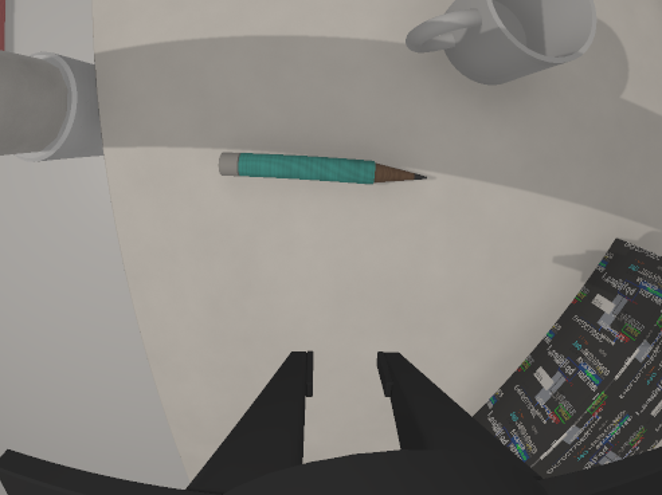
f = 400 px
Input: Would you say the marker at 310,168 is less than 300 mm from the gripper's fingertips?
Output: yes
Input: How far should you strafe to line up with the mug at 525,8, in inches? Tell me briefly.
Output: Measured sideways from the fingers, the position of the mug at 525,8 is 5.3 in right.
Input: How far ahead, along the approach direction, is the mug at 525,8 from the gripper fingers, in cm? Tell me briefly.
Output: Along the tool axis, the mug at 525,8 sits beyond the tool tip by 14.3 cm.
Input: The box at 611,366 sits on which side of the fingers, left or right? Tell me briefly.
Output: The side of the gripper that the box at 611,366 is on is the right.
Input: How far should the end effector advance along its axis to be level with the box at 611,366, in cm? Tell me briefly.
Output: Looking down the gripper's axis, the fingertips are behind the box at 611,366 by 8.0 cm.
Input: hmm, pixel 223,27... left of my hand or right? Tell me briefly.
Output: Horizontally, pixel 223,27 is offset from the gripper to the left.
